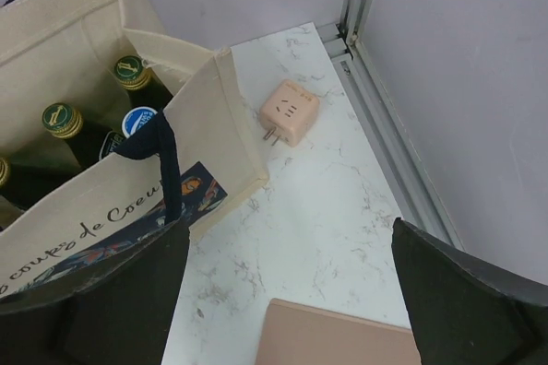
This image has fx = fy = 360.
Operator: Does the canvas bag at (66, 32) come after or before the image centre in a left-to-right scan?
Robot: before
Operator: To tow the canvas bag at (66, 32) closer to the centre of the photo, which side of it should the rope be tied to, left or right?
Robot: right
